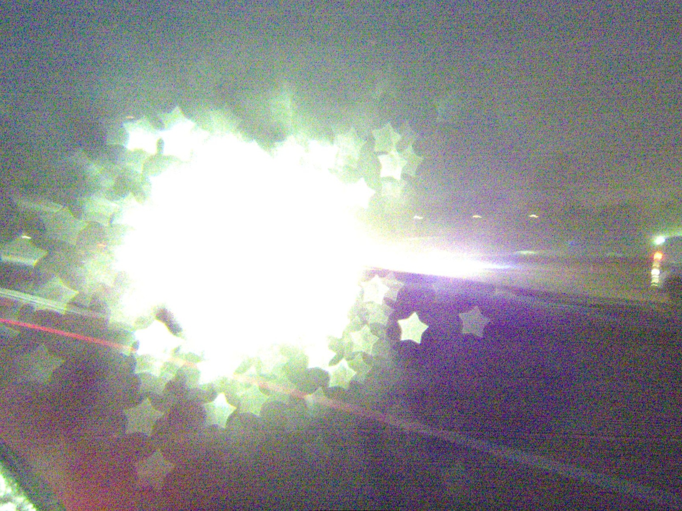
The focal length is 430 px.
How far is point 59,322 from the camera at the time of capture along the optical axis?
936cm

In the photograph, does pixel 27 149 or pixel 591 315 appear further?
pixel 27 149

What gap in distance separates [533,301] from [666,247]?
18.4 ft

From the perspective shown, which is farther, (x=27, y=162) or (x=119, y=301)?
(x=27, y=162)

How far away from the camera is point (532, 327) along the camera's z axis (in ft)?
24.0

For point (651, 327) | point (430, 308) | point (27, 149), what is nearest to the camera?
point (651, 327)

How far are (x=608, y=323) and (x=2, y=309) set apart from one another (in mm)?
14578

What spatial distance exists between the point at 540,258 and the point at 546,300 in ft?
88.1

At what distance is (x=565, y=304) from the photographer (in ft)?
25.7

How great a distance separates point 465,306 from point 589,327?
10.9 ft

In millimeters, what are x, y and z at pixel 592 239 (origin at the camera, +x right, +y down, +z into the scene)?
(8017, -507, 13274)

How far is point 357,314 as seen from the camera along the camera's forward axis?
8.90 m

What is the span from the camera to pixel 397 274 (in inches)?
558

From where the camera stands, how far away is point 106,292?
16.1 m

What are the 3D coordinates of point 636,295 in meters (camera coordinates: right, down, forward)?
(8.57, 1.13, 12.03)

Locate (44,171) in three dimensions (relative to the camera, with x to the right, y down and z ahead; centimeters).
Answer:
(-3260, -900, 4789)

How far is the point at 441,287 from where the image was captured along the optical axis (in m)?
11.7

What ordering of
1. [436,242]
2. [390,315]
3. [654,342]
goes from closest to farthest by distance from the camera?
[654,342]
[390,315]
[436,242]

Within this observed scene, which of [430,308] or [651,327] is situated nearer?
[651,327]

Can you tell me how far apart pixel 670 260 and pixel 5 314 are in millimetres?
17207

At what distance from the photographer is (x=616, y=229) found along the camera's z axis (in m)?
12.7

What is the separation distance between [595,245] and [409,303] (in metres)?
6.62

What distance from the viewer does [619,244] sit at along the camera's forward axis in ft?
41.3
